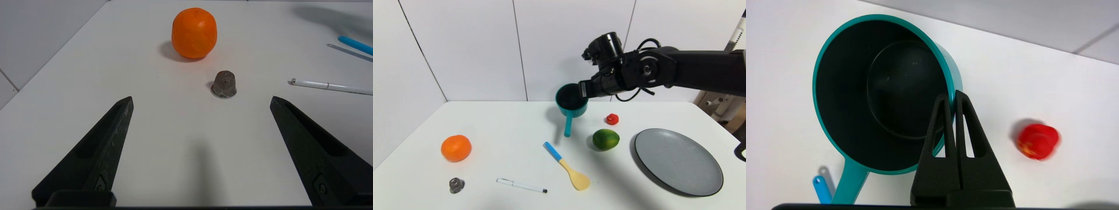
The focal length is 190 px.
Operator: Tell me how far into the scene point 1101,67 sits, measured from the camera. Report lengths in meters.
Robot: 0.300 metres, roughly.
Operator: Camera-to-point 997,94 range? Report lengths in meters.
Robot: Roughly 0.292 metres from the viewpoint.
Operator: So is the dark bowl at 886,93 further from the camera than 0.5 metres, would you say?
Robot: No.
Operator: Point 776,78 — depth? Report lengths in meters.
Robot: 0.299 metres.
